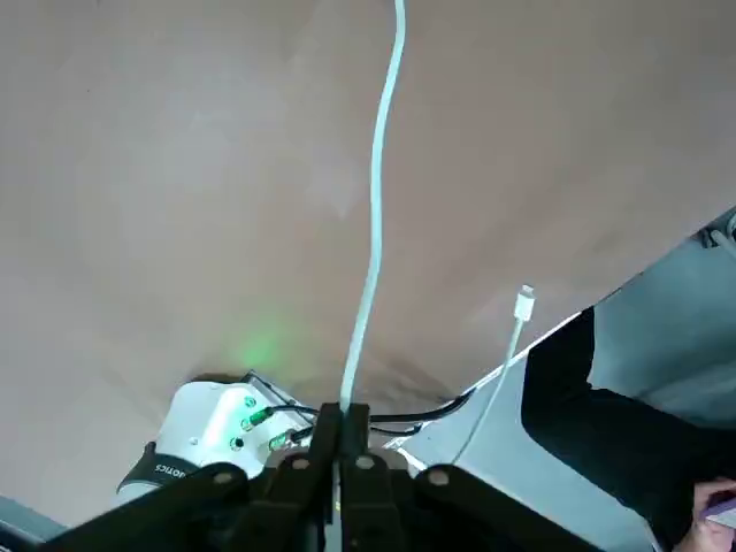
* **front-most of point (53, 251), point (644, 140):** point (644, 140)
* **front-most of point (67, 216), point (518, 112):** point (518, 112)
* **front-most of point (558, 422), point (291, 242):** point (291, 242)
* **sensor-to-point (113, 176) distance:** 18.0 inches
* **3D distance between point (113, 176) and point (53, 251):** 6.0 inches
